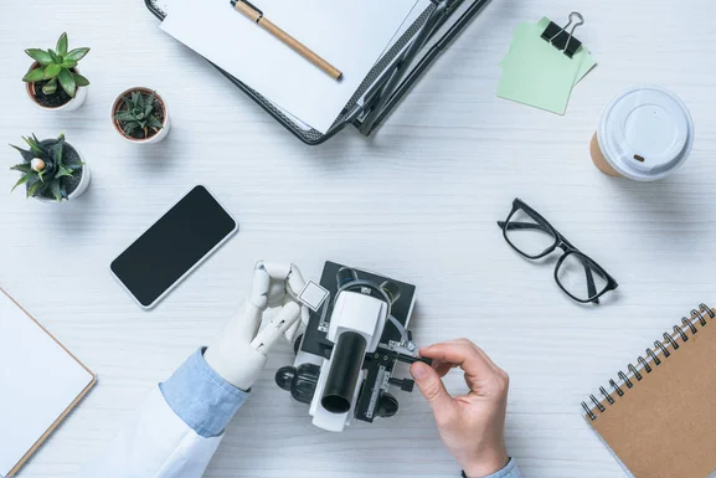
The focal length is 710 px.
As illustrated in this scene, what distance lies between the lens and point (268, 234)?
0.98m

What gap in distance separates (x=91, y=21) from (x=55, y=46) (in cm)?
6

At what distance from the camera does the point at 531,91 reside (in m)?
1.00

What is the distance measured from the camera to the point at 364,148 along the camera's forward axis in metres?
1.00

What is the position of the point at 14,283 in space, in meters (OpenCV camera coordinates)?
(-0.47, 0.06, 0.98)

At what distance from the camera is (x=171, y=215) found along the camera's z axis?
3.21ft

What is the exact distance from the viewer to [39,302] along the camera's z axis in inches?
38.5

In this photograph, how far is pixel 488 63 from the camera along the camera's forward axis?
1003mm

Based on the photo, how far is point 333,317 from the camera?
0.77 m

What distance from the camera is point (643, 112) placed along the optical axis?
0.92 meters

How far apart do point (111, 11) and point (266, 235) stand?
389 millimetres

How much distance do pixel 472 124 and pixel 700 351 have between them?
1.44 feet

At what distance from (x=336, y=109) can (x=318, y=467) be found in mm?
481

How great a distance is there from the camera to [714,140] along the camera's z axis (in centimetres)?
99

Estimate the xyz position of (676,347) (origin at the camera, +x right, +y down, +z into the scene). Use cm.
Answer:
(43, 15, 96)

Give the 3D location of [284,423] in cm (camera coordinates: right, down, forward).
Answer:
(-10, 25, 97)

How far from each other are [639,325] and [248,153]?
593 mm

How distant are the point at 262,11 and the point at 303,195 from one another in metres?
0.25
